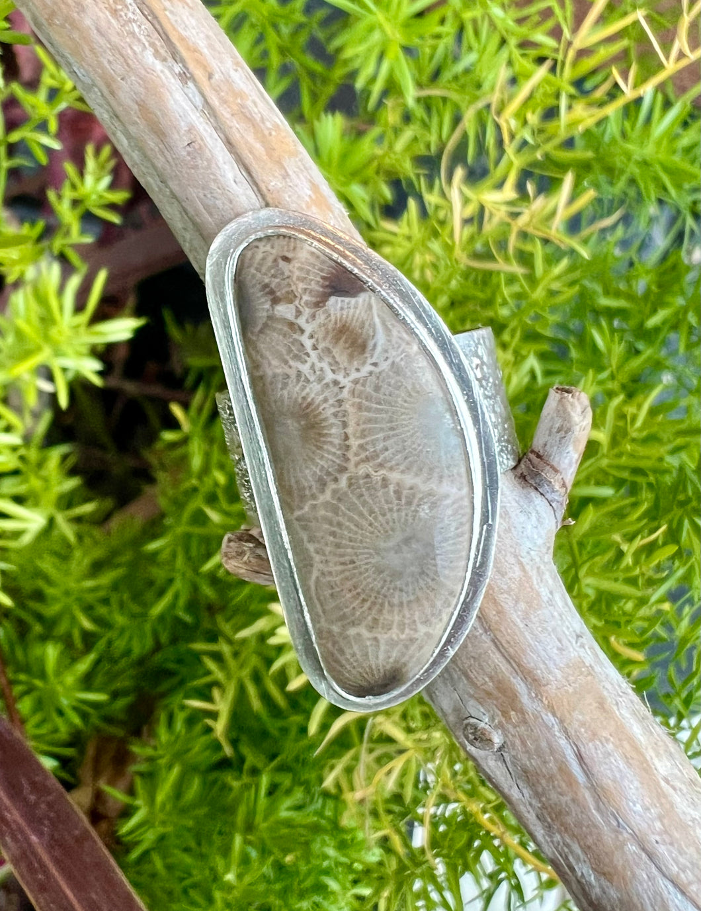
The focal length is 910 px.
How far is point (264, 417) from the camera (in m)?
0.065
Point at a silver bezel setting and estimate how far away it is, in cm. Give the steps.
Position in the image: (260, 453)
Opposite edges: (289, 212), (420, 686)
Size in pixels = √((420 - 289)² + (686 - 212)²) = 492 px
Real size ≈ 3.5 cm
Depth = focal length × real size / size in pixels = 910 × 3.5 / 492 = 6.5 cm
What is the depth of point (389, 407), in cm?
6.4
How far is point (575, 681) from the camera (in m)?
0.070
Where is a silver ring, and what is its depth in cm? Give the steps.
Position in the image: (355, 453)
Opposite edges: (289, 212), (417, 690)
Size in pixels = √((417 - 289)² + (690 - 212)²) = 495 px
Real size ≈ 3.5 cm
Depth = focal length × real size / size in pixels = 910 × 3.5 / 495 = 6.4 cm
